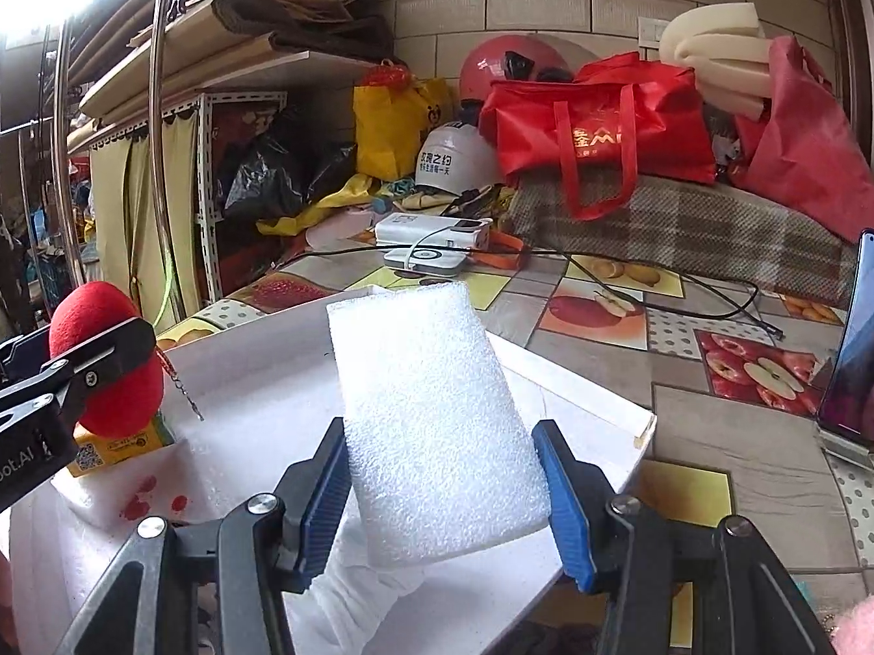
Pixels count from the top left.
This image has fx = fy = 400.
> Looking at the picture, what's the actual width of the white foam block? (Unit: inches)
Approximately 1.8 inches
